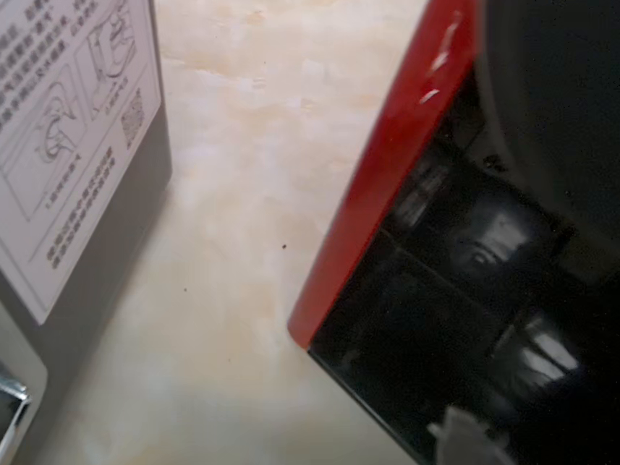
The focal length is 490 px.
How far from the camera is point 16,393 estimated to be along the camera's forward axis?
12.1 centimetres

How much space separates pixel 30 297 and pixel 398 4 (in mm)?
274

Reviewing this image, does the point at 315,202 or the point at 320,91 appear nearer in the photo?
the point at 315,202

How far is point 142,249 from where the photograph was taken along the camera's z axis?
189 millimetres

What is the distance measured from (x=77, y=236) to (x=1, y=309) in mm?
30

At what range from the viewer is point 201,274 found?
0.188 m

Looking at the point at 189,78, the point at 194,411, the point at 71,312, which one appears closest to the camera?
the point at 71,312

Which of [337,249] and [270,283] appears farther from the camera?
[270,283]

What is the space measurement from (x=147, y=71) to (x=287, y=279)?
9.1cm

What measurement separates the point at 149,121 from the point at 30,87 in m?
0.069

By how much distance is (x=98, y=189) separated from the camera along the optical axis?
0.419ft

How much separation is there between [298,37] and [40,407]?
8.76 inches

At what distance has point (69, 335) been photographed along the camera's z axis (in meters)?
0.135

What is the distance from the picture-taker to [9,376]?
115mm

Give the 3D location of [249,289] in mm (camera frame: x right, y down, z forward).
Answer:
(-24, 20, 189)

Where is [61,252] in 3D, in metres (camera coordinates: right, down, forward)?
(-0.064, 0.005, 0.116)

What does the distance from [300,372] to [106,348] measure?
0.223ft

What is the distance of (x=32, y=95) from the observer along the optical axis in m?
0.087

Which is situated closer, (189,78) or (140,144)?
(140,144)

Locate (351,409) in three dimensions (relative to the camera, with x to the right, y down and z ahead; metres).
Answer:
(0.011, 0.052, 0.172)

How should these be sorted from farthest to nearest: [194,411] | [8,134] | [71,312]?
[194,411]
[71,312]
[8,134]

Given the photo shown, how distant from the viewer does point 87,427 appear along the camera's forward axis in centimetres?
15.3

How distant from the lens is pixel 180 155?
0.715ft
